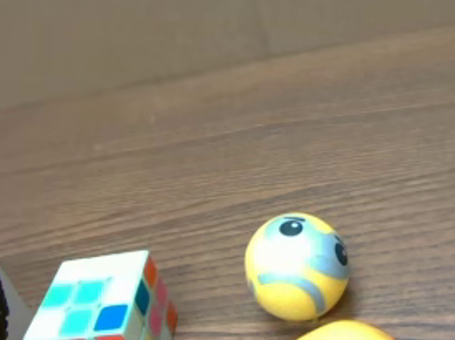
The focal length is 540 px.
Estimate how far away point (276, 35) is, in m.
0.620
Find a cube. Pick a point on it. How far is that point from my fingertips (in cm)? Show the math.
Where the fingertips would meet: pixel (251, 300), depth: about 9.5 cm
Cube: pixel (100, 330), depth: about 26.3 cm
Forward = object depth - fingertip depth = 26.3 - 9.5 = 16.8 cm
Right of the fingertips: about -7.4 cm
Down from the fingertips: about 7.7 cm
Total distance = sqrt(forward^2 + right^2 + down^2) = sqrt(16.8^2 + (-7.4)^2 + 7.7^2) = 19.9 cm
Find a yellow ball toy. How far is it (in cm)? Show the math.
Position in the image: (296, 251)
Edges: (287, 214), (306, 318)
Size in the image = sqrt((306 - 287)^2 + (318 - 214)^2) = 106 px
Real size: about 5.5 cm
Distance from the camera = focal length * real size / size in the image = 540 * 5.5 / 106 = 28.0 cm
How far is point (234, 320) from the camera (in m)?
0.318
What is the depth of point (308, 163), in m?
0.436
